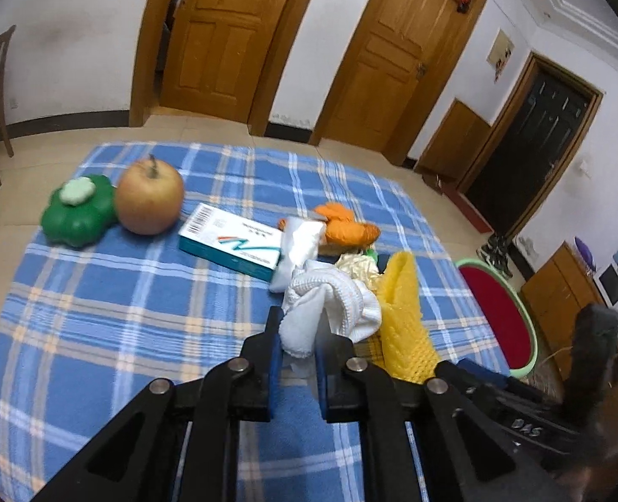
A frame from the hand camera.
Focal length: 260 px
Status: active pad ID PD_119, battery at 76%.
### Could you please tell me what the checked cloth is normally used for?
It is normally used to cover and protect a table.

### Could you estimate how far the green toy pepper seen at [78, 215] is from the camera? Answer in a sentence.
Judging by eye, the green toy pepper seen at [78, 215] is 16.3 cm from the camera.

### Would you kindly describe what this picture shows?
A two-jawed gripper holds a white cloth item over a table with a blue checked cover, where several colourful objects lie, in a room with wooden doors.

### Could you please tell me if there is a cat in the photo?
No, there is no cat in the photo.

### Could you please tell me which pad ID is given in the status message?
The pad ID is PD_119.

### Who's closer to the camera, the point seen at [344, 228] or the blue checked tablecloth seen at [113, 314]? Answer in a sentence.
Between the point seen at [344, 228] and the blue checked tablecloth seen at [113, 314], the lens is nearest to the blue checked tablecloth.

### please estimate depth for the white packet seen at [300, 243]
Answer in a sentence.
The z-distance from the camera to the white packet seen at [300, 243] is 22.4 cm.

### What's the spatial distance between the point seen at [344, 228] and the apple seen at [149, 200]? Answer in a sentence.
Between the point seen at [344, 228] and the apple seen at [149, 200], the distance is 17.8 cm.

